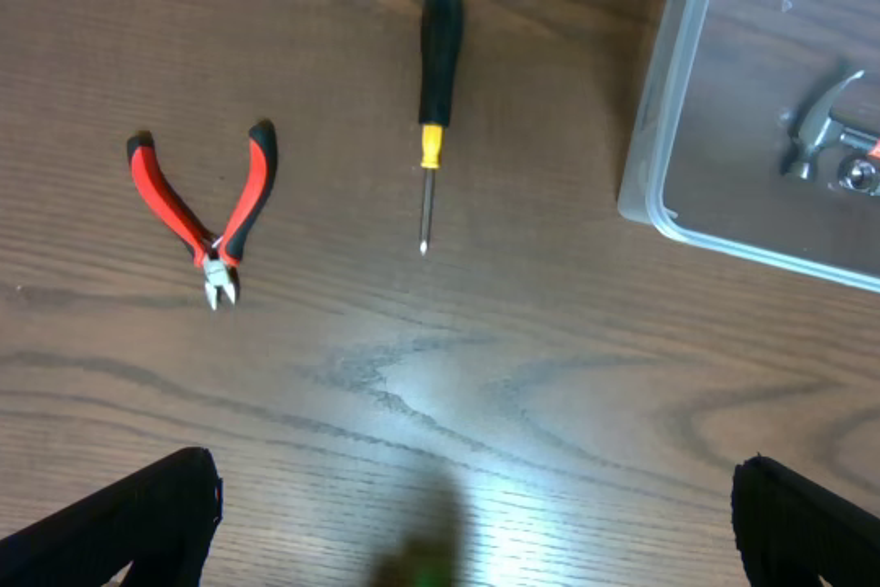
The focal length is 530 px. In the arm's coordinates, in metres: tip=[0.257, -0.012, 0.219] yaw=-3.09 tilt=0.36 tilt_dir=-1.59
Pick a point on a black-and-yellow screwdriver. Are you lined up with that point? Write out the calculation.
Black-and-yellow screwdriver: pixel (435, 105)
Going straight down, the gripper lands at: (466, 313)
Error right in the picture ≈ -0.019 m
Error up in the picture ≈ 0.120 m
Picture right, in the arm's axes = (cos(yaw), sin(yaw)) = (cos(-3.09), sin(-3.09)) = (-0.999, -0.052)
Picture up, in the arm's axes = (-sin(yaw), cos(yaw)) = (0.052, -0.999)
Move = error right × picture right + error up × picture up = -0.019 × (-0.999, -0.052) + 0.120 × (0.052, -0.999) = (0.025, -0.119) m
Goal = tip + move = (0.257, -0.012) + (0.025, -0.119) = (0.282, -0.131) m
Length of the move = √(0.025² + (-0.119)²) = 0.122 m
Lined up (within 0.02 m)? 0.122 ≥ 0.02, so no
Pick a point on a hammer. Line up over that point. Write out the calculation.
Hammer: pixel (823, 131)
Going straight down, the gripper lands at: (466, 313)
Error right in the picture ≈ 0.212 m
Error up in the picture ≈ 0.111 m
Picture right, in the arm's axes = (cos(yaw), sin(yaw)) = (cos(-3.09), sin(-3.09)) = (-0.999, -0.052)
Picture up, in the arm's axes = (-sin(yaw), cos(yaw)) = (0.052, -0.999)
Move = error right × picture right + error up × picture up = 0.212 × (-0.999, -0.052) + 0.111 × (0.052, -0.999) = (-0.206, -0.122) m
Goal = tip + move = (0.257, -0.012) + (-0.206, -0.122) = (0.051, -0.134) m
Length of the move = √((-0.206)² + (-0.122)²) = 0.239 m
Lined up before the move (within 0.02 m)? 0.239 ≥ 0.02, so no
